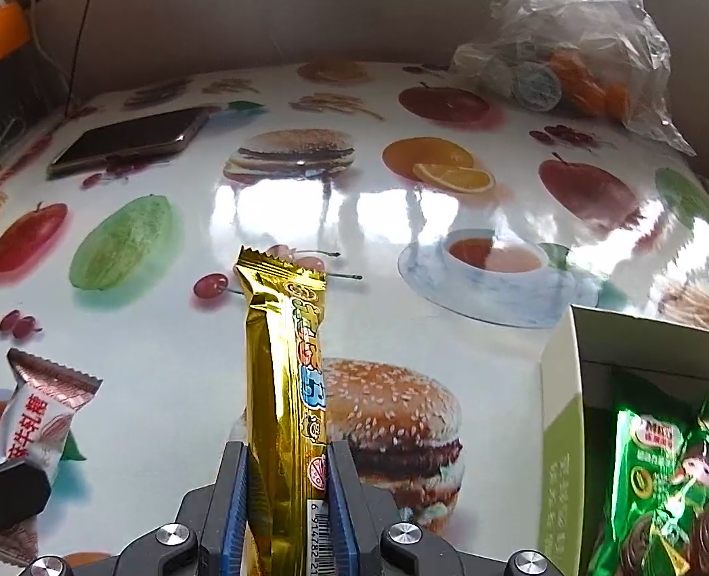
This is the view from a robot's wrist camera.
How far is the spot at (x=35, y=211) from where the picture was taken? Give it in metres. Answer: 0.287 metres
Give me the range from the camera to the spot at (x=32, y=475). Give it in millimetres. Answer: 82 millimetres
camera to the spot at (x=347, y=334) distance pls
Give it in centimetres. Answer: 18.8 centimetres
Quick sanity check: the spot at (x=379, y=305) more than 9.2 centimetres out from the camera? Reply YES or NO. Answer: YES
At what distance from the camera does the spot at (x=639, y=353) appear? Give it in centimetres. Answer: 15.5 centimetres
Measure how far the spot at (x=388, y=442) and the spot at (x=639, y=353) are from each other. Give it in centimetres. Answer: 12.2 centimetres
